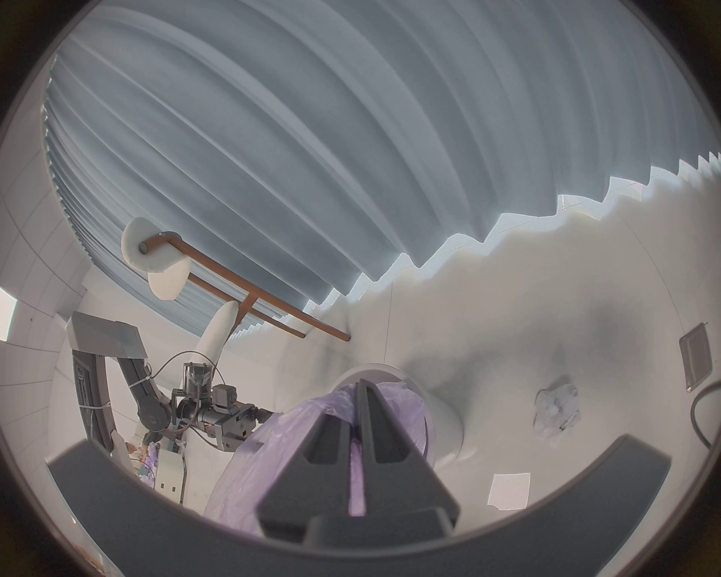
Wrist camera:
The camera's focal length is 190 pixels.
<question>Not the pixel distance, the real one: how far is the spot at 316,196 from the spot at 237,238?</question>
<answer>about 0.400 meters</answer>
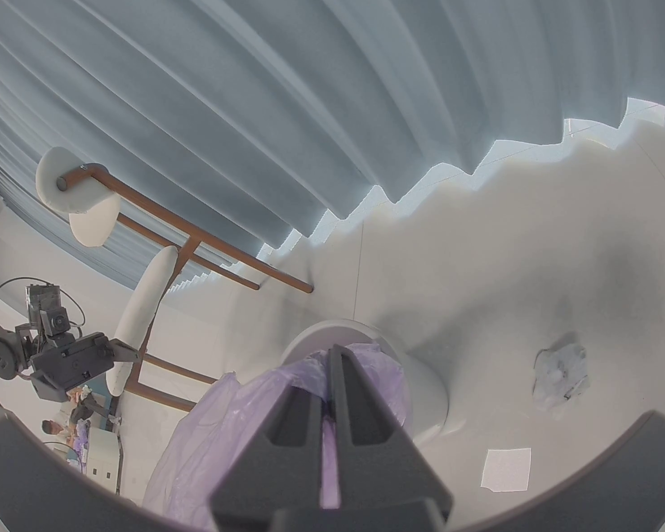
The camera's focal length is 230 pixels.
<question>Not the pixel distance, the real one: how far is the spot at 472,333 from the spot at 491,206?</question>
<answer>about 0.286 meters</answer>
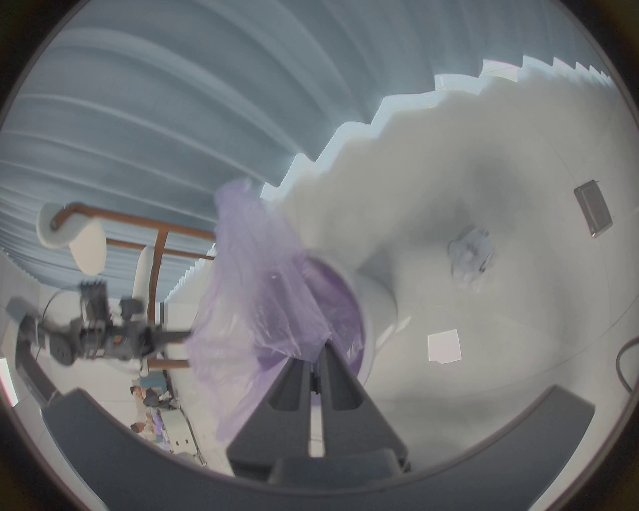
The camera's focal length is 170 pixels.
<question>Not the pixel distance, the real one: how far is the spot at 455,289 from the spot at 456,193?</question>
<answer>about 0.211 meters</answer>
